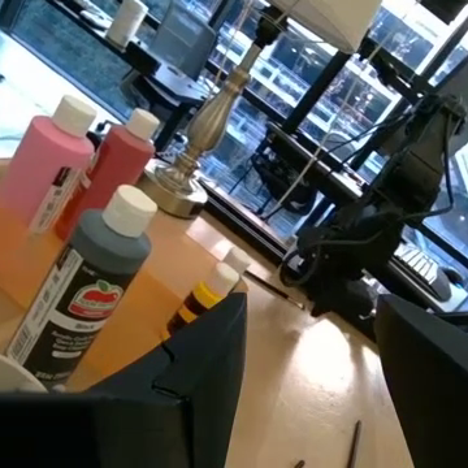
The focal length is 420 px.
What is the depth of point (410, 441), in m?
0.09
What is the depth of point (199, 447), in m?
0.06
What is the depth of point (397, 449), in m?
0.54
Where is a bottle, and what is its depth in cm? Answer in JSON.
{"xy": [102, 258], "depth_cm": 25.7}
